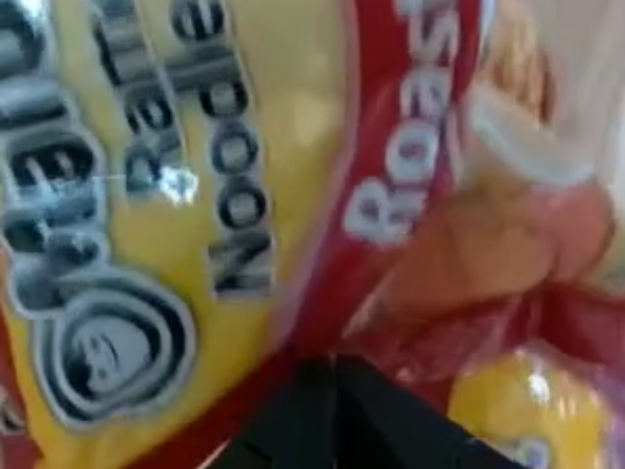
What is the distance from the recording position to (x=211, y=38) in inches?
3.00

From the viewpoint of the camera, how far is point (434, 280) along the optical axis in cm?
10.8

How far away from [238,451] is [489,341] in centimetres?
5.8

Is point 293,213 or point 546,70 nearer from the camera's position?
point 293,213

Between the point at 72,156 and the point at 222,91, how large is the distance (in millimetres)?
19

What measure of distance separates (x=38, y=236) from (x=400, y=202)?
4.4 cm

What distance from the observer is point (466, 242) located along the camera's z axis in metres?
0.11

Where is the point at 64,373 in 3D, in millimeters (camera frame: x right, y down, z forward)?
(-31, 17, 82)

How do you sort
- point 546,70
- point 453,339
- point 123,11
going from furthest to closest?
point 546,70 → point 453,339 → point 123,11

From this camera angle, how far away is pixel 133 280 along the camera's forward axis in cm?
8.0

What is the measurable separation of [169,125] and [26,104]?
16 mm

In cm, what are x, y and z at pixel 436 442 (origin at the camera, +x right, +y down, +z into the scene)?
(1.3, 2.2, 7.3)

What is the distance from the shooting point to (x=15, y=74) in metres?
0.07

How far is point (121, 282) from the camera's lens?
0.08 metres

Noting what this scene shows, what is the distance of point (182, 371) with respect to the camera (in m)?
0.08

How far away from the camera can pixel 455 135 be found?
86 mm

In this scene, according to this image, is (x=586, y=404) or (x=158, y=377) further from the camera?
(x=586, y=404)
